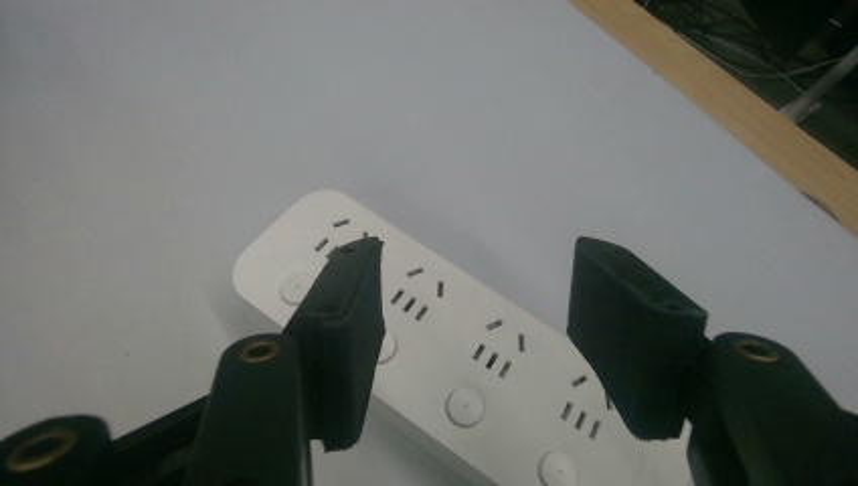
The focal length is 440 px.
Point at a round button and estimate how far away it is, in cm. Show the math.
Position in the image: (466, 408)
Edge pixels: (448, 408), (482, 408)
Span in the image = 482 - 448 = 34 px
Actual span: about 1.4 cm
Distance from the camera = focal length * actual span / span in the image = 440 * 1.4 / 34 = 18.1 cm
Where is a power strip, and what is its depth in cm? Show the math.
Position in the image: (486, 389)
Edge pixels: (414, 438), (512, 304)
Span in the image = sqrt((512 - 414)^2 + (438 - 304)^2) = 166 px
Actual span: about 7.0 cm
Distance from the camera = focal length * actual span / span in the image = 440 * 7.0 / 166 = 18.6 cm
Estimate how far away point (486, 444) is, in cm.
16.7
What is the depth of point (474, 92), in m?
0.316
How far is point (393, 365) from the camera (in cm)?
17.7
